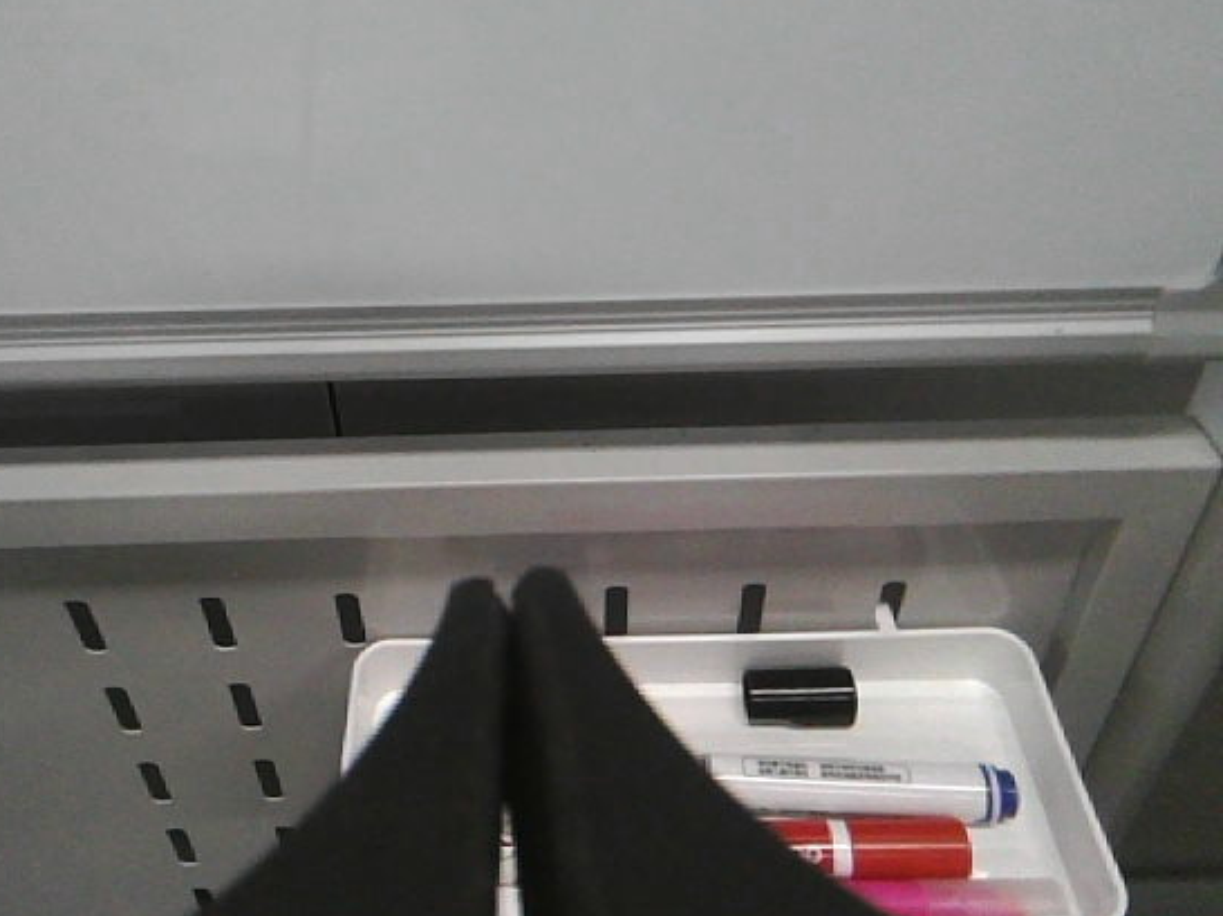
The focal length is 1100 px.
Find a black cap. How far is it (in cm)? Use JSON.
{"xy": [798, 693], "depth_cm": 35.3}
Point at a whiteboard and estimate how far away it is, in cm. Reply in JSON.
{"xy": [507, 70], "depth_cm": 26.8}
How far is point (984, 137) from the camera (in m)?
0.28
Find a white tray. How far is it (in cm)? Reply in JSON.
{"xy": [955, 659], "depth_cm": 35.8}
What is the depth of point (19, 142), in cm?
27.7
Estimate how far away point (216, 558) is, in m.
0.34
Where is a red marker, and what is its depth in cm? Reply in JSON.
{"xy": [888, 845], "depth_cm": 31.8}
